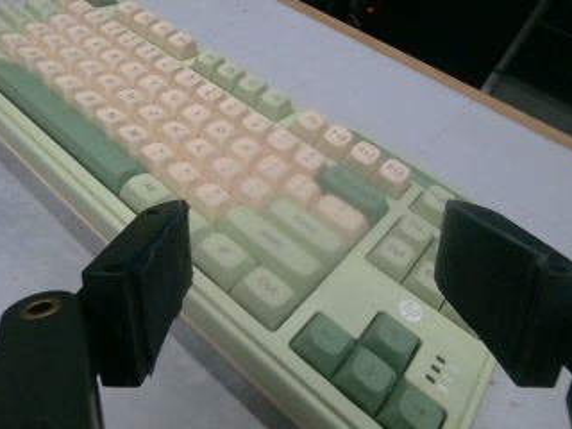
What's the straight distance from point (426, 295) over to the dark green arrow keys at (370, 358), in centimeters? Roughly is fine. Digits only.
5
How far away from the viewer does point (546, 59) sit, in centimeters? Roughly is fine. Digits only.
136
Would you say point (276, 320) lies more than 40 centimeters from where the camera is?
nope
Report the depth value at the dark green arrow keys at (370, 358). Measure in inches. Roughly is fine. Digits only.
5
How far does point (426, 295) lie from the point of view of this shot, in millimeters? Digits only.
168
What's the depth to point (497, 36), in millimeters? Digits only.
1425
